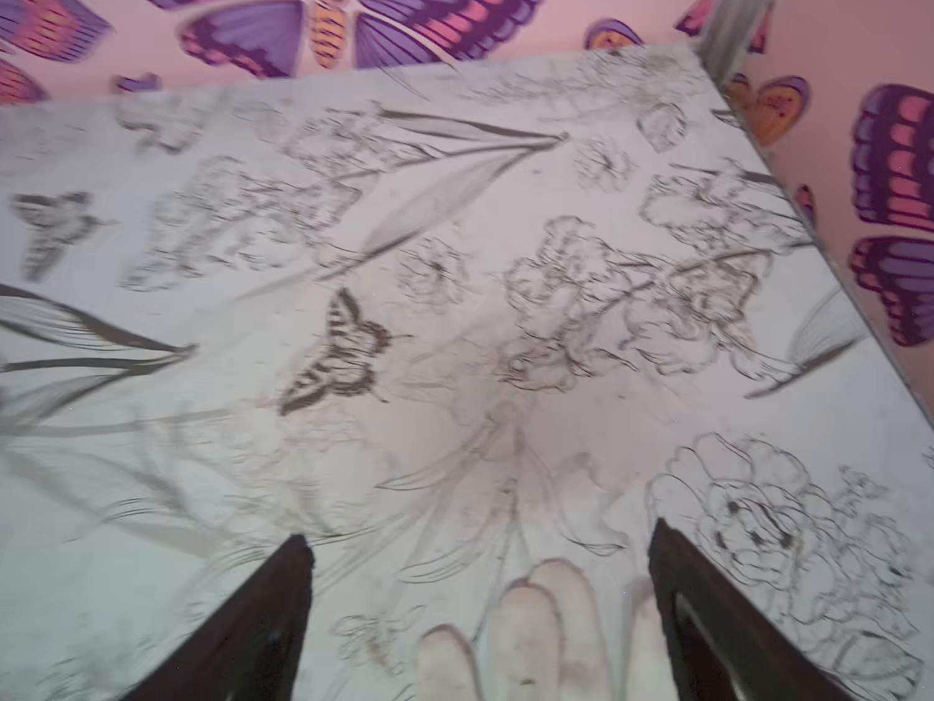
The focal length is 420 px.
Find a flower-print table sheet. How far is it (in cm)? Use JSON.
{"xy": [445, 318], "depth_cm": 29.4}
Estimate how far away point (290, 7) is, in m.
0.38
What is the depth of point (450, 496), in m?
0.24
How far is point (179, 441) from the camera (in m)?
0.26
